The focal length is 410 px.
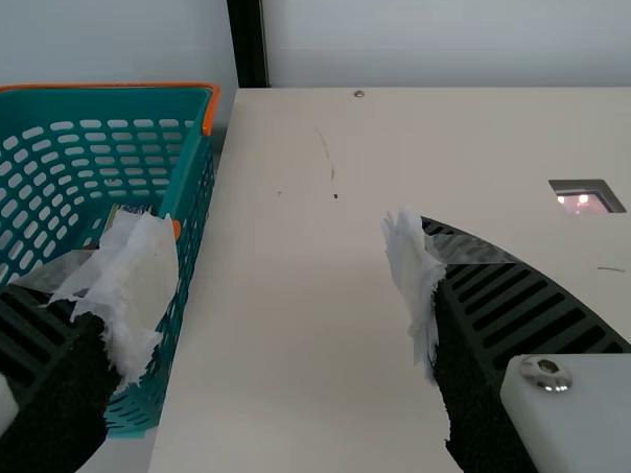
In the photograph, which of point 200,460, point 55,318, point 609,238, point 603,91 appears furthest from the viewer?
point 603,91

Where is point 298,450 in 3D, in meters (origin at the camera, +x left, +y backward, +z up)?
(0.012, -0.274, -0.144)

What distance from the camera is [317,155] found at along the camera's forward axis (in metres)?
0.476

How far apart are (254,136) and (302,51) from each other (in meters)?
0.184

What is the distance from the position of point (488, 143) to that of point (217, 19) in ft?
1.310

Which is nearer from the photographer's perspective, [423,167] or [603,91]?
[423,167]

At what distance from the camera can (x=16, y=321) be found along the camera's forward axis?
0.083 meters

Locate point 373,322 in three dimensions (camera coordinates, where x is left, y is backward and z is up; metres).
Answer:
(-0.048, -0.336, -0.070)

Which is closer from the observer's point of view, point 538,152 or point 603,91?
point 538,152

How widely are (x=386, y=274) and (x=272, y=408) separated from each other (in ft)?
0.494

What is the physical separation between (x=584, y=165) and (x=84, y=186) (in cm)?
65.1

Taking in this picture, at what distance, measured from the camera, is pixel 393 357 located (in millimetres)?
317

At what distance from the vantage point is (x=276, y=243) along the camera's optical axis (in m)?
0.389

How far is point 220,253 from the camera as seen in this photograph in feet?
1.253

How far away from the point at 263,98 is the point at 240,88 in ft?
0.168

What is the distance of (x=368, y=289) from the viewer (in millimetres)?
356

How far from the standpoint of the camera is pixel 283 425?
28.5 cm

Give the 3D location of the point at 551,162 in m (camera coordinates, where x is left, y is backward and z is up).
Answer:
(-0.272, -0.467, 0.086)

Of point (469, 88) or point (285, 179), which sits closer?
point (285, 179)

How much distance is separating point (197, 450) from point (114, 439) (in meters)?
0.105

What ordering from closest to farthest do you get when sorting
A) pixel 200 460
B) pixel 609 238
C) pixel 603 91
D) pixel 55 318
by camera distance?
pixel 55 318 < pixel 200 460 < pixel 609 238 < pixel 603 91

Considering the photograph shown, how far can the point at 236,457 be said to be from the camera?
27.1 cm

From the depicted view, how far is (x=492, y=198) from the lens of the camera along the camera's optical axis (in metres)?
0.429
